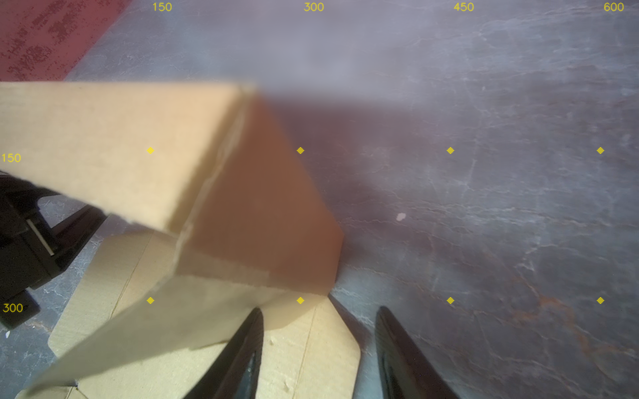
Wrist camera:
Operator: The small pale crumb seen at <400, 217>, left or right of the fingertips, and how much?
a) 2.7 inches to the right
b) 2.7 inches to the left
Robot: a
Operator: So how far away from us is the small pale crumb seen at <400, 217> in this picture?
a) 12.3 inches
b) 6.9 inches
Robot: b
